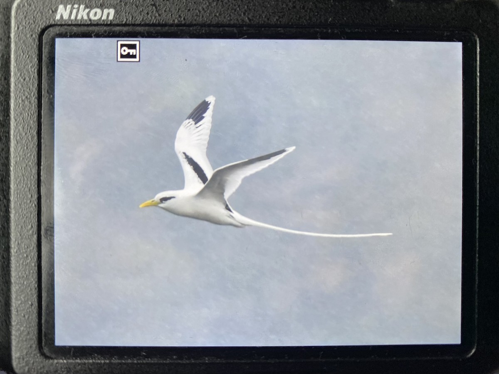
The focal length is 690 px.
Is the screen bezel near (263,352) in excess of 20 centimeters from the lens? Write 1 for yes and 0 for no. 0
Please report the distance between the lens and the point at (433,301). 11.1 centimeters
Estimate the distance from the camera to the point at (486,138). 11.2 centimeters
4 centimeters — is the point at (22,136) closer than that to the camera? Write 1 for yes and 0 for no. 0
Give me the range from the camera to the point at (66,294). 11.0 centimeters
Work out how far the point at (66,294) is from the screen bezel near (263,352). 3.3 centimeters
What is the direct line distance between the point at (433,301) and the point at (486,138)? 2.8 centimeters
